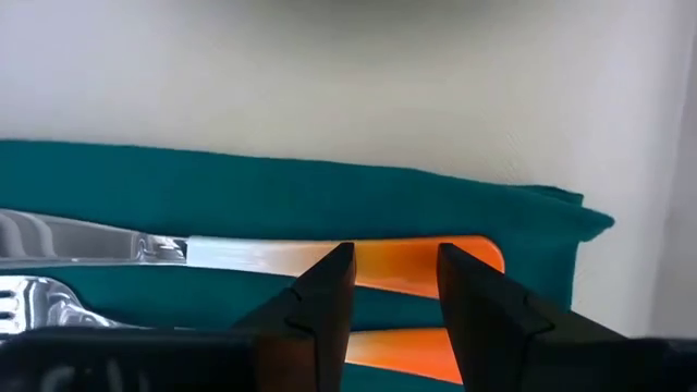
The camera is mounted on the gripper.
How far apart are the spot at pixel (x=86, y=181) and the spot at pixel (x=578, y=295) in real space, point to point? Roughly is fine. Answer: 16 cm.
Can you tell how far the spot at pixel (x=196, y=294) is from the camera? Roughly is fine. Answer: 11 cm.
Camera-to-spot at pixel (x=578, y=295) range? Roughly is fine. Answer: 12 cm.
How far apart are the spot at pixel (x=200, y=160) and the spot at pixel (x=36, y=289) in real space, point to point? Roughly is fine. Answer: 6 cm.
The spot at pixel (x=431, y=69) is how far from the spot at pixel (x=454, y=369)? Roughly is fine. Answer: 10 cm.
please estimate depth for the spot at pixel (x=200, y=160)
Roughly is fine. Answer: 11 cm.
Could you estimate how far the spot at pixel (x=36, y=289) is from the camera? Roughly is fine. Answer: 10 cm.
